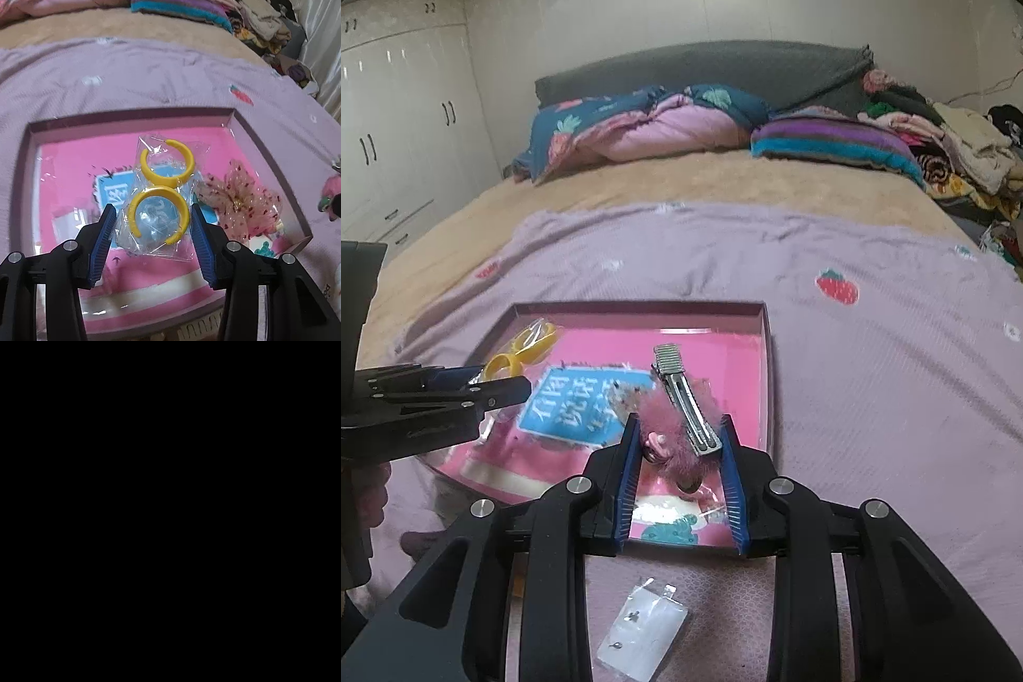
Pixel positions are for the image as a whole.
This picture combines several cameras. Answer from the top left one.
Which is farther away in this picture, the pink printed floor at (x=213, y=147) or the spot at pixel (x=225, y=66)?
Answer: The spot at pixel (x=225, y=66)
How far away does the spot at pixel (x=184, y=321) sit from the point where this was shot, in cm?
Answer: 11.7 centimeters
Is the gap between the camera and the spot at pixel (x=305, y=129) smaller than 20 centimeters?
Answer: No
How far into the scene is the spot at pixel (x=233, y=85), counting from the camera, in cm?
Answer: 40.4 centimeters
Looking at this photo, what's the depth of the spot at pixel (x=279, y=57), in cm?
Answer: 127.0 centimeters
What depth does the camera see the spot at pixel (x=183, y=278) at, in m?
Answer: 0.164 meters
